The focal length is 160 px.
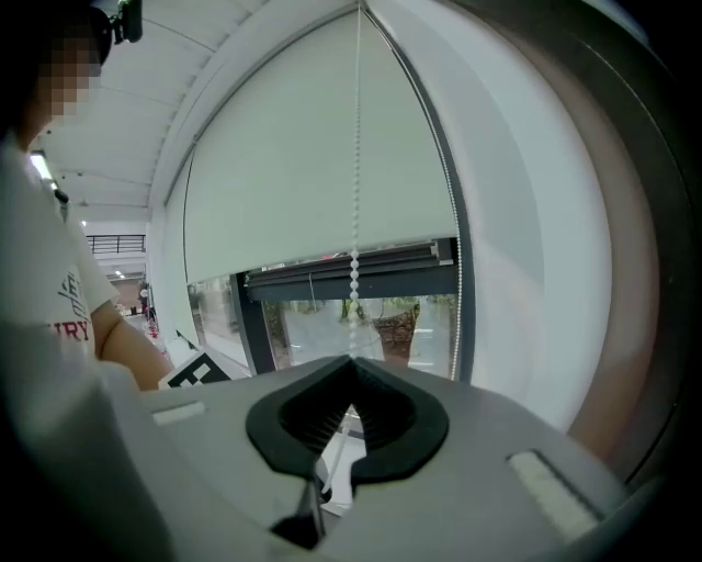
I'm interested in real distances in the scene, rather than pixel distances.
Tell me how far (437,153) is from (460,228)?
17.4 cm

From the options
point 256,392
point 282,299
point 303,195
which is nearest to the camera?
point 256,392

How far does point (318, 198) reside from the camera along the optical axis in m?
0.39

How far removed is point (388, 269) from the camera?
43.0 centimetres

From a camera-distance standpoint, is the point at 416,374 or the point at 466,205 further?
the point at 466,205

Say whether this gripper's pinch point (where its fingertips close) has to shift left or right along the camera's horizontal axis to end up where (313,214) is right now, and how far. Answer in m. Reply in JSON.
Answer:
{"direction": "left", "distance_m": 0.103}

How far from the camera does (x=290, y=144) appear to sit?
0.42 metres

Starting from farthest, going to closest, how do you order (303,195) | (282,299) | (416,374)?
(282,299)
(303,195)
(416,374)

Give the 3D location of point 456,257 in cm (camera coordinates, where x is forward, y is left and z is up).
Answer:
(35.8, -24.0, 4.8)

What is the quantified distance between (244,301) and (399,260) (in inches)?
28.21

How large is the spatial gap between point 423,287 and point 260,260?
1.619 ft

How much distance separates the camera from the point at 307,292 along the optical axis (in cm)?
55.5

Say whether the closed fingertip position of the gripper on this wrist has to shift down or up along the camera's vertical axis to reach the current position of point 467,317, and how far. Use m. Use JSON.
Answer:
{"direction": "down", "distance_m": 0.042}

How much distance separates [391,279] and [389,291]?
3.4cm

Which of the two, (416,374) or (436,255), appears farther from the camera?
(436,255)

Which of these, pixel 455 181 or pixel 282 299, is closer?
pixel 455 181

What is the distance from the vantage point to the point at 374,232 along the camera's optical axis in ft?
1.16

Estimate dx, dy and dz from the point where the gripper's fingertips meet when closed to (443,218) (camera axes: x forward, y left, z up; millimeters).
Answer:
(191, -181, 170)

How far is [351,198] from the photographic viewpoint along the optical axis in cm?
36.2

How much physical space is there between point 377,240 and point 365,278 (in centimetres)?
14.2

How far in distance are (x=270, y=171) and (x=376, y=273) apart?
0.47 m

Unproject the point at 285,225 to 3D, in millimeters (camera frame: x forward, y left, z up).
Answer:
(438, 200, 147)

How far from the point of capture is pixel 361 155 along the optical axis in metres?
0.35

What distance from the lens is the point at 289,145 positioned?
1.375 ft

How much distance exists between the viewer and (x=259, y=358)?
0.73 metres

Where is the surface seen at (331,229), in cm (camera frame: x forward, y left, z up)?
(38.7, 5.8, 11.4)

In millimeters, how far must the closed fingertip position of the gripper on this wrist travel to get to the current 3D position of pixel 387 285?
352
